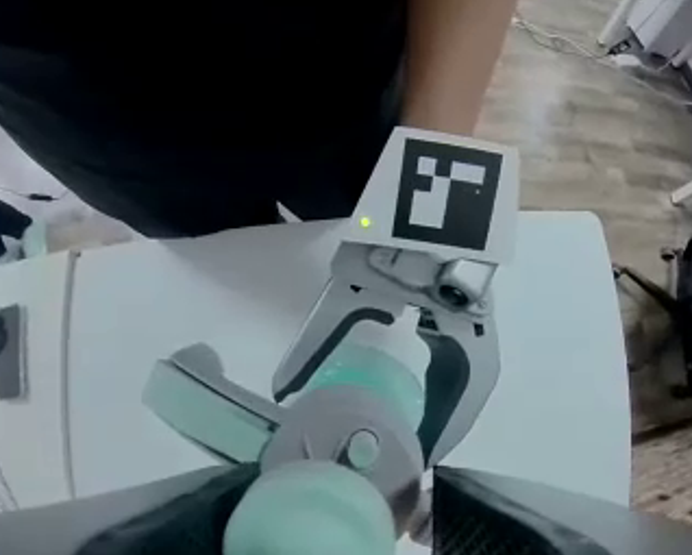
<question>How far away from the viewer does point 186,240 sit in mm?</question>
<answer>425 mm</answer>
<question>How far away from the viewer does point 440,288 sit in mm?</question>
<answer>183 mm</answer>
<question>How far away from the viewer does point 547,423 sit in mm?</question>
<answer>351 mm</answer>
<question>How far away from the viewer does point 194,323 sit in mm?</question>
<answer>397 mm</answer>
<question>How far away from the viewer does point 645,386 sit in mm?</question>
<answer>1024 mm</answer>
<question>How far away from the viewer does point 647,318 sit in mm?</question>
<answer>1099 mm</answer>
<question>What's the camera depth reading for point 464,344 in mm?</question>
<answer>197 mm</answer>
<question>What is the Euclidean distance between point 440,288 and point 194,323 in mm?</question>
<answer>332 mm</answer>
